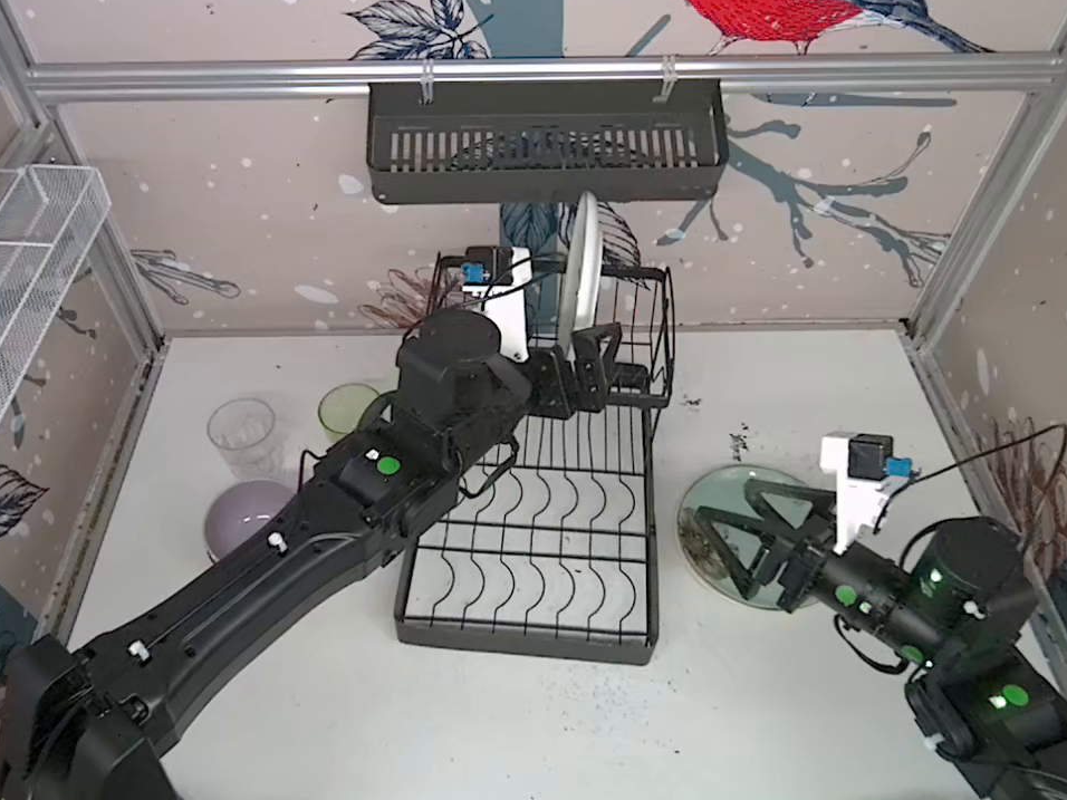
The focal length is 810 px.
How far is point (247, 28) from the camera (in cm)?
92.4
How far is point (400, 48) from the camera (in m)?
0.957
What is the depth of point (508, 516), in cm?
99.8
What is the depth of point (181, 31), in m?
0.928
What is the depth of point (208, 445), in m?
0.998
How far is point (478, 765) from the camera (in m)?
0.840
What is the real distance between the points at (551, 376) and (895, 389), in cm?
75.5
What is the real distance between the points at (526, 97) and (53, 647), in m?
0.755
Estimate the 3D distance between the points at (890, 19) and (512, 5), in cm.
43.3
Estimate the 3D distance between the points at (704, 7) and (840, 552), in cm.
63.7
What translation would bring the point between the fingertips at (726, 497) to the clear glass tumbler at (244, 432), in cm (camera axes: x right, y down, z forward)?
-53.5, -4.2, 36.8
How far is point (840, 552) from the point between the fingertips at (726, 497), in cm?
10.7
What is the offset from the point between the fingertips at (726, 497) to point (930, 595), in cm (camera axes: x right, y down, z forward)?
9.9, 5.0, -15.0
